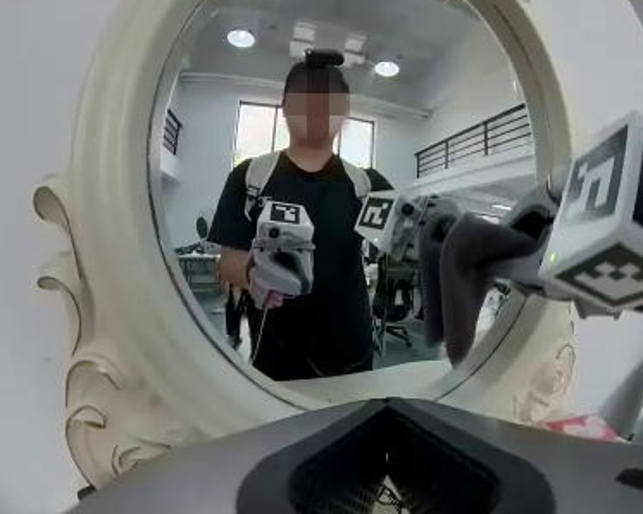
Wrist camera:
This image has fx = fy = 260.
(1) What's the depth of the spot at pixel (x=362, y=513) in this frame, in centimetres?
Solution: Roughly 7.7 cm from the viewpoint.
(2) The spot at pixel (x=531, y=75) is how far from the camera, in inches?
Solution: Its depth is about 9.8 in.
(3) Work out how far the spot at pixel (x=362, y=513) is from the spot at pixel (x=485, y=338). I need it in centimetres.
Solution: They're about 29.5 cm apart.
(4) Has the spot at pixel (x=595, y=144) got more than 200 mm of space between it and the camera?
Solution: no
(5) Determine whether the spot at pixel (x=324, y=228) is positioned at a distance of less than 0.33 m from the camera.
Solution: no
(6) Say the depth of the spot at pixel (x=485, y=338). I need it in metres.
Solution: Its depth is about 0.290 m.
